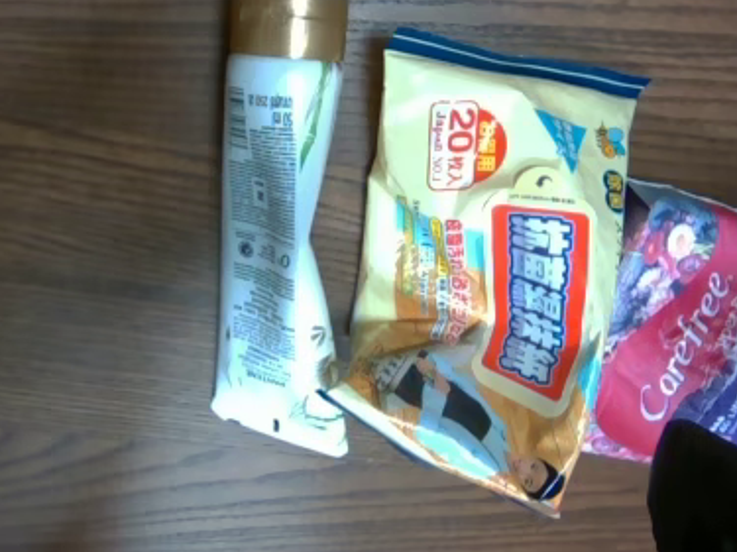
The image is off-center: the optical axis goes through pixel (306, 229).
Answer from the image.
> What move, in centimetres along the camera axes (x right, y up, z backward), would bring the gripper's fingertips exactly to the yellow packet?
8.4, 5.6, -18.2
